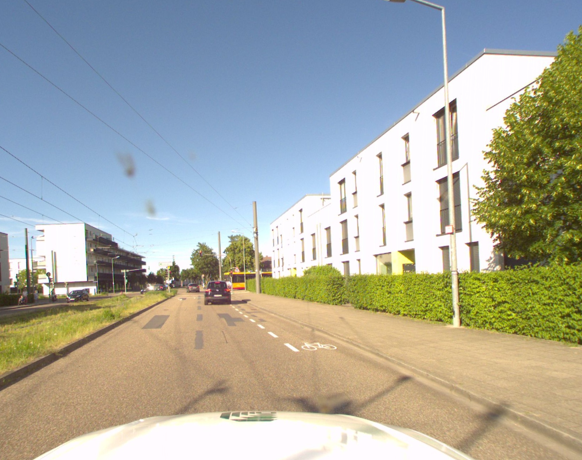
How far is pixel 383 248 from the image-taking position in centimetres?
2025

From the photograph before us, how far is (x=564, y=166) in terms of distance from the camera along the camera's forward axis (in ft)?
24.1

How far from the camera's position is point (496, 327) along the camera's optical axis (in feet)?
28.6

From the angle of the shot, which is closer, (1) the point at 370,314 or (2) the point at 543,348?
(2) the point at 543,348

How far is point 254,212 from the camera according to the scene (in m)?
38.0

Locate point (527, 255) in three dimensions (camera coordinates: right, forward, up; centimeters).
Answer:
(567, 929, -69)

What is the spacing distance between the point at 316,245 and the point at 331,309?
15593mm

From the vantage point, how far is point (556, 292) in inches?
287

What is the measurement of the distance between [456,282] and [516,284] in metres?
1.52

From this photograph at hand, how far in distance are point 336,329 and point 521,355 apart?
4459 mm

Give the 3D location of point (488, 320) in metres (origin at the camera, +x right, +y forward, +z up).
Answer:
(4.74, 8.93, -2.23)

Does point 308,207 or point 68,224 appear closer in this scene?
point 308,207

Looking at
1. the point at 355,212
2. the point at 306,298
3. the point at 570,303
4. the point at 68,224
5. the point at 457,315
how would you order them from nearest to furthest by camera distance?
the point at 570,303, the point at 457,315, the point at 306,298, the point at 355,212, the point at 68,224

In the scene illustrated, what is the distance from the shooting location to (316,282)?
19696 mm

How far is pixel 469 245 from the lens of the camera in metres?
14.5

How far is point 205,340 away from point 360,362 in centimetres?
416

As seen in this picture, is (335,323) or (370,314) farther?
(370,314)

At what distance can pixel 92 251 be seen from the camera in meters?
73.9

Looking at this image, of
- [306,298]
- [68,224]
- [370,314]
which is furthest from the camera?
[68,224]

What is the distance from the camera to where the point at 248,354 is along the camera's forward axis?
6788 mm

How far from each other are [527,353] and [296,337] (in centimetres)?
470

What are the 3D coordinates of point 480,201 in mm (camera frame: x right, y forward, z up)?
(5113, 10544, 694)

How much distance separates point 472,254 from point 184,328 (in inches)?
446
